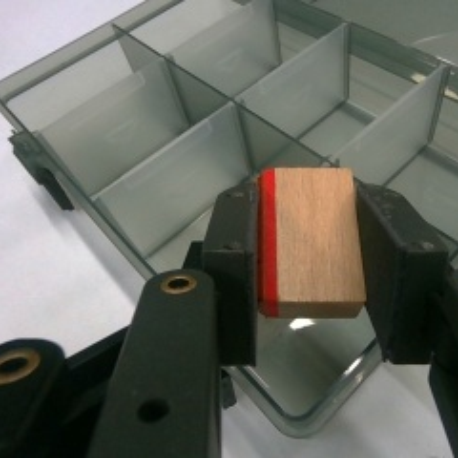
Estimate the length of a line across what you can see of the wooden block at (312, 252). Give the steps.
Physical size ≈ 3.5 cm
Endpoints: (312, 168), (312, 317)
Apparent size = 317 - 168 = 149 px
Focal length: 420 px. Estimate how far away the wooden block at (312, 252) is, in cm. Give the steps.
Depth = focal length · physical size / apparent size = 420 · 3.5 / 149 = 9.9 cm
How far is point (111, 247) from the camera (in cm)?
17.8
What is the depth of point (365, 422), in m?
0.128
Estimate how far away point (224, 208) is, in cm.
9.0
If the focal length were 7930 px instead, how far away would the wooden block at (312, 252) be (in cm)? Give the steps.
Depth = focal length · physical size / apparent size = 7930 · 3.5 / 149 = 186.3 cm
